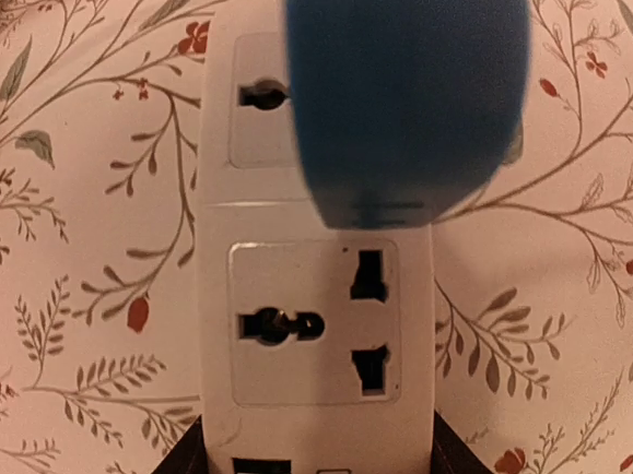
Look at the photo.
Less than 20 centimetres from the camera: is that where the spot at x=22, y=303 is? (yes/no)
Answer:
Yes
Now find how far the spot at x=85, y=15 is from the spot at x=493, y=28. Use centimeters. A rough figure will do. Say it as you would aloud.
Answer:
Sixteen centimetres
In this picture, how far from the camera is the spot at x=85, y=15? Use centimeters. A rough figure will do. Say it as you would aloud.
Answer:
Twelve centimetres
